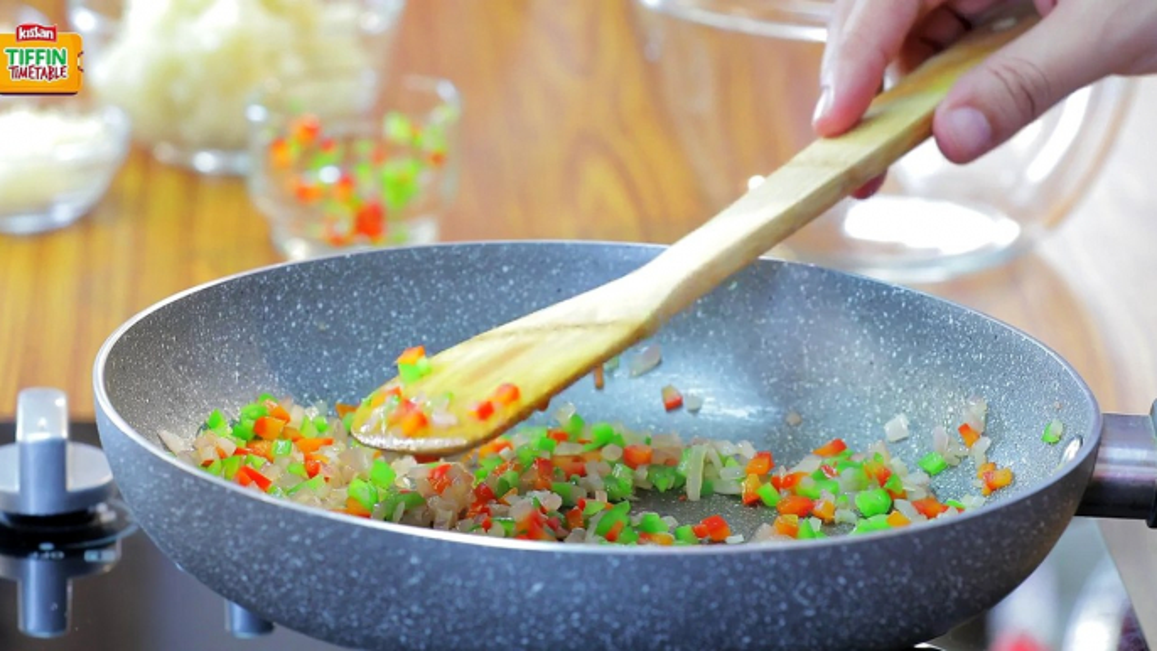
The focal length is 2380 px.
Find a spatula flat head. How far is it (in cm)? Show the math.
Location: (483, 373)
Edges: (361, 441), (641, 319)
Size in pixels = √((641 - 361)² + (441 - 319)²) = 305 px
Actual size ≈ 8.2 cm
Depth = focal length × actual size / size in pixels = 2380 × 8.2 / 305 = 64.0 cm
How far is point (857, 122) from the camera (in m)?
0.72
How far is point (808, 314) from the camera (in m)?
0.74
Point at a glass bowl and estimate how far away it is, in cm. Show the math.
Location: (353, 161)
Edges: (248, 181), (456, 142)
Size in pixels = √((456 - 248)² + (181 - 142)²) = 212 px
Actual size ≈ 9.0 cm
Depth = focal length × actual size / size in pixels = 2380 × 9.0 / 212 = 101.0 cm
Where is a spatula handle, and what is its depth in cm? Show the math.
Location: (818, 174)
Edges: (653, 312), (1034, 16)
Size in pixels = √((1034 - 653)² + (312 - 16)²) = 482 px
Actual size ≈ 14.2 cm
Depth = focal length × actual size / size in pixels = 2380 × 14.2 / 482 = 70.1 cm
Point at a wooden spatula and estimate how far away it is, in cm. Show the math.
Location: (656, 285)
Edges: (378, 447), (1031, 22)
Size in pixels = √((1031 - 378)² + (447 - 22)²) = 779 px
Actual size ≈ 21.7 cm
Depth = focal length × actual size / size in pixels = 2380 × 21.7 / 779 = 66.3 cm
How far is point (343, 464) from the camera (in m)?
0.67
